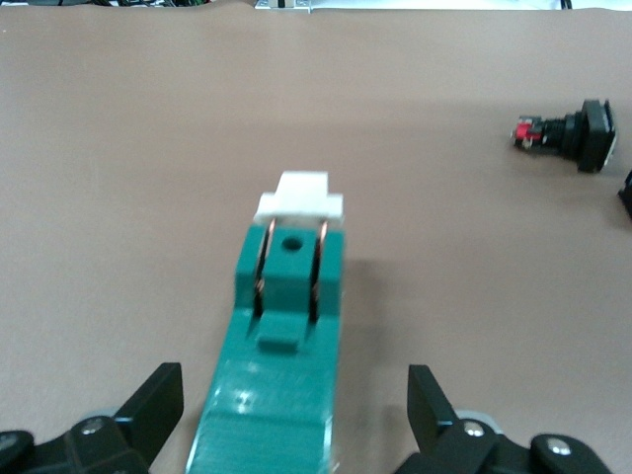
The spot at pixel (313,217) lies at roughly 167 mm from the camera.
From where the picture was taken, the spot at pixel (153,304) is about 192 mm away.
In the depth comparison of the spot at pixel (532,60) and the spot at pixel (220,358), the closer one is the spot at pixel (220,358).
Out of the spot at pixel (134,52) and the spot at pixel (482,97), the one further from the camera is the spot at pixel (134,52).
